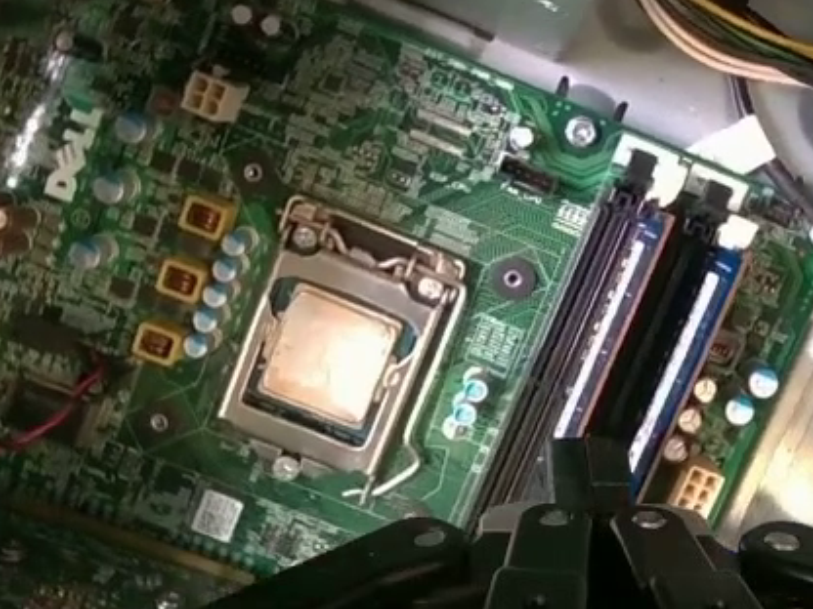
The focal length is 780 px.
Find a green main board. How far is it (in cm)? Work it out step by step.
Position in the image: (362, 120)
Edges: (110, 528), (324, 2)
Apparent size = √((324 − 110)² + (528 − 2)²) = 568 px
Real size ≈ 15.8 cm
Depth = focal length × real size ÷ apparent size = 780 × 15.8 ÷ 568 = 21.7 cm
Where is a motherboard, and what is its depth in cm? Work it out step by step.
Position in the image: (268, 276)
Edges: (195, 571), (415, 35)
Apparent size = √((415 − 195)² + (571 − 35)²) = 579 px
Real size ≈ 15.8 cm
Depth = focal length × real size ÷ apparent size = 780 × 15.8 ÷ 579 = 21.3 cm
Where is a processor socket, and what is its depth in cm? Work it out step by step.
Position in the image: (362, 301)
Edges: (307, 467), (387, 230)
Apparent size = √((387 − 307)² + (467 − 230)²) = 250 px
Real size ≈ 7.0 cm
Depth = focal length × real size ÷ apparent size = 780 × 7.0 ÷ 250 = 21.8 cm
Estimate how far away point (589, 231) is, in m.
0.204
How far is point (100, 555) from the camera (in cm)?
20.0
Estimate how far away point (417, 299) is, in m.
0.206
